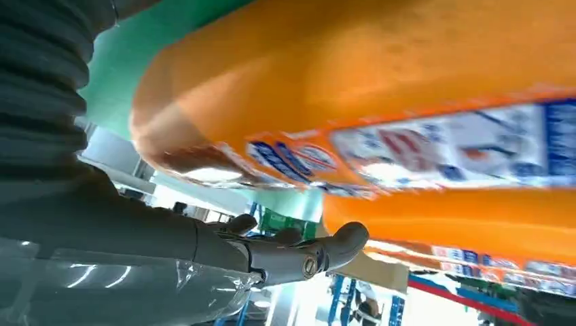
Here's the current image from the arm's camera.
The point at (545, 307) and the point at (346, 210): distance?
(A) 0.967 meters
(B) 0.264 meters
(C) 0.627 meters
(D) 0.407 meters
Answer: (C)
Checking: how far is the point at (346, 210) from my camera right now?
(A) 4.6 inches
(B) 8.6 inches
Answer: (B)
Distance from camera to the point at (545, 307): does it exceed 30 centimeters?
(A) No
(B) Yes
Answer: (B)
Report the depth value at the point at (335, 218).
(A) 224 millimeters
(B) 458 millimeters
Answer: (A)
